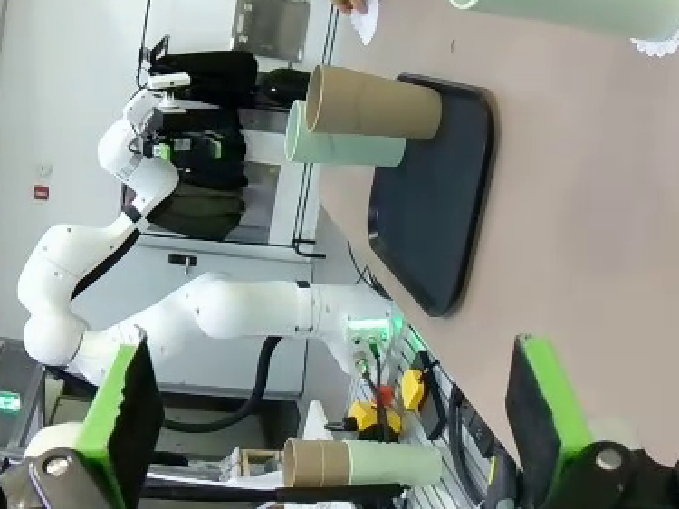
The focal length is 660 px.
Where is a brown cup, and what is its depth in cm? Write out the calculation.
Pixel: (346, 100)
Edges: (370, 135), (377, 77)
Size in pixels = √((377 - 370)² + (135 - 77)²) = 58 px
Physical size ≈ 7.0 cm
Distance = focal length × physical size / size in pixels = 660 × 7.0 / 58 = 79.7 cm
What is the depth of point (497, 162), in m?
0.659
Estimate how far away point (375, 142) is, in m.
0.896
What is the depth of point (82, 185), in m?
4.521
